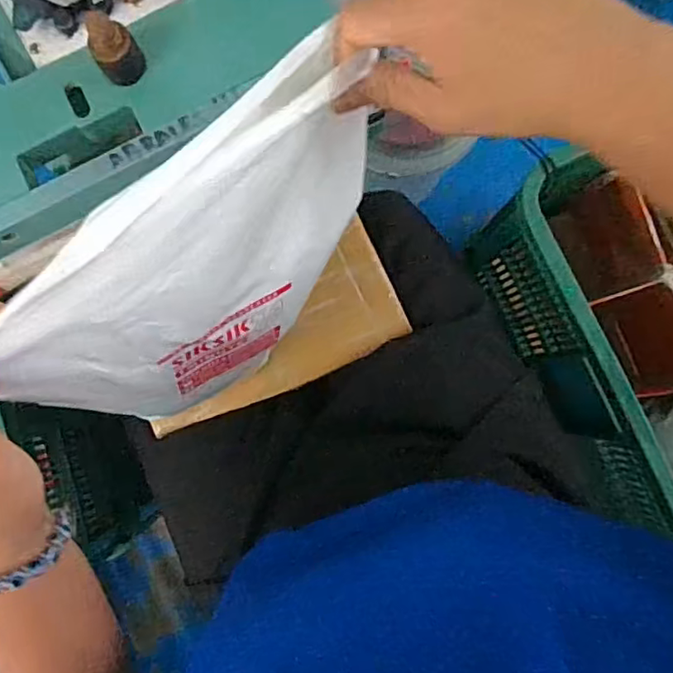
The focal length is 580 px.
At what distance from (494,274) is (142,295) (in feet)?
2.029

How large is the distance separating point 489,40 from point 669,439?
65.4 centimetres

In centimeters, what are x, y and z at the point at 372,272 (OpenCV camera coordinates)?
(3.6, -6.4, 59.3)

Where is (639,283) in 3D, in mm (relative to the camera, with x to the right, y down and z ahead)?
(388, -65, 765)

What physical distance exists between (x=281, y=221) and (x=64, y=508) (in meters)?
0.550

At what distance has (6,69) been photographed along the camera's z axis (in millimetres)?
458

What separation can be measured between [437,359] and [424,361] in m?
0.013

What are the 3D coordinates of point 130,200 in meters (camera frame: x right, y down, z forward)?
(-0.079, -0.052, 0.221)

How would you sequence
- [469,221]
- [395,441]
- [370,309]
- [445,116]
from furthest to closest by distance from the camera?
[469,221] > [370,309] > [395,441] > [445,116]

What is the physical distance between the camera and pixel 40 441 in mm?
657

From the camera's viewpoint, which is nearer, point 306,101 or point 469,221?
point 306,101

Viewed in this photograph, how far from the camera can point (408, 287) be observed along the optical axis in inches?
23.70

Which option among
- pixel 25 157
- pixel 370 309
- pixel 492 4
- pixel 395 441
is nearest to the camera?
pixel 492 4

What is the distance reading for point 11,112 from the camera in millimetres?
417

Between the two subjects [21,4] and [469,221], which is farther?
[469,221]

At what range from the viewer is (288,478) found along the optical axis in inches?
20.33

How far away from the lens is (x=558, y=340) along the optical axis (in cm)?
70.7

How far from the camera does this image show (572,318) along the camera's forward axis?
617 millimetres

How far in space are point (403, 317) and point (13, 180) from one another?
35.7 centimetres

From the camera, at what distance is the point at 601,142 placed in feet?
0.866

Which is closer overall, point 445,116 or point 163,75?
point 445,116

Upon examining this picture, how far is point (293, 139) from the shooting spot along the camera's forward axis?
0.955 feet

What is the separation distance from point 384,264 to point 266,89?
1.206ft
